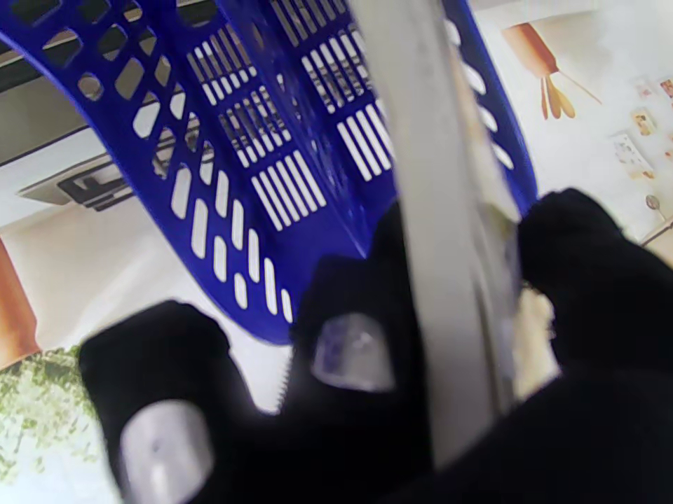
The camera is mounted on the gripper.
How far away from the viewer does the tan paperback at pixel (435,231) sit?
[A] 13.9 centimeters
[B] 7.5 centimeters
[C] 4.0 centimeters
[B] 7.5 centimeters
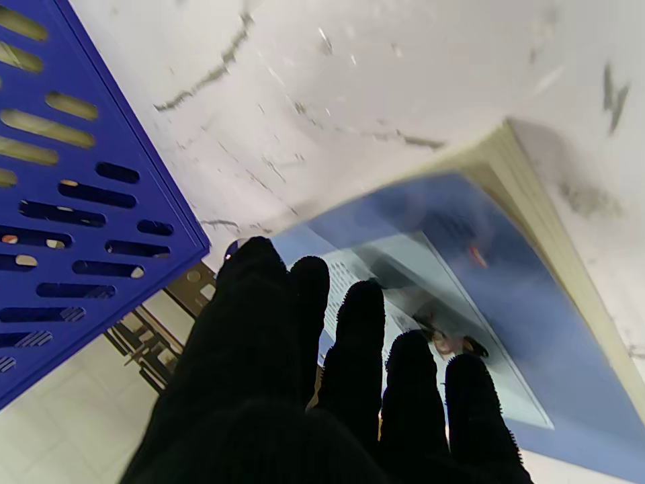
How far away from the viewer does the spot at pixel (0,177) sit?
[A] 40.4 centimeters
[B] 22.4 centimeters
[B] 22.4 centimeters
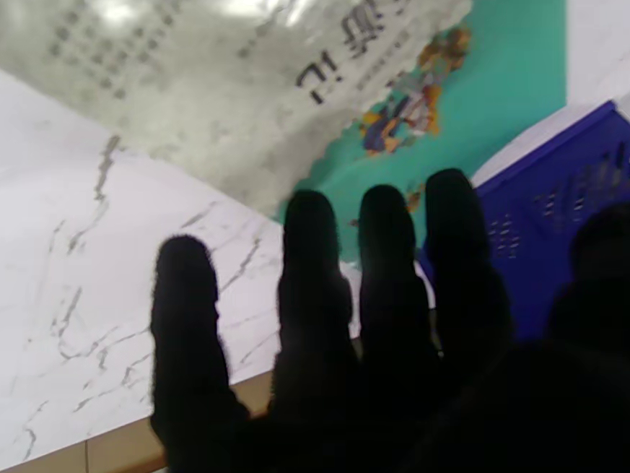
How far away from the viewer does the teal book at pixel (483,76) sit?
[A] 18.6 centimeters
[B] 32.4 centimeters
[A] 18.6 centimeters
